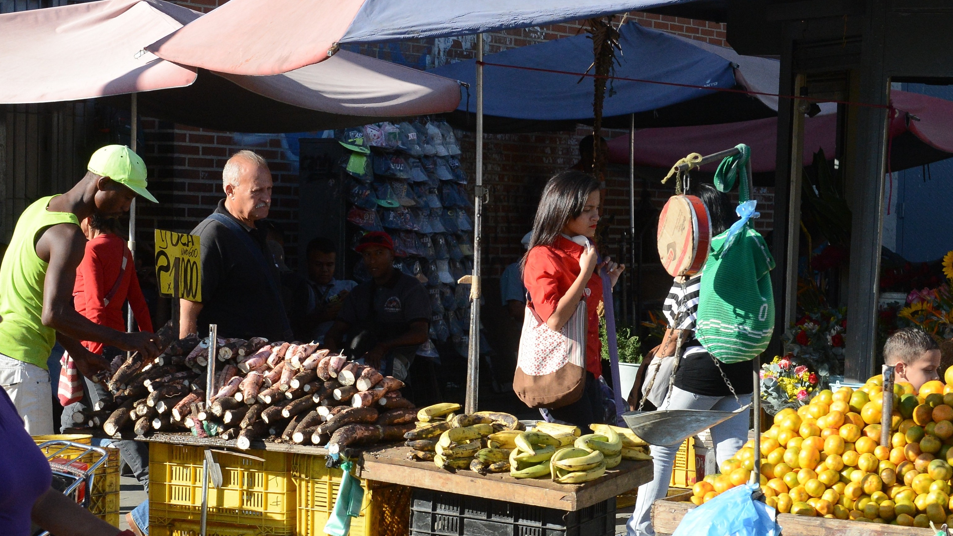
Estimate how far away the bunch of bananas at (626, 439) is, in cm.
640.2
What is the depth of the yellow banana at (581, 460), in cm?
588.7
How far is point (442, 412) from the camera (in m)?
6.617
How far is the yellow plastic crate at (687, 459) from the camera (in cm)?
867.2
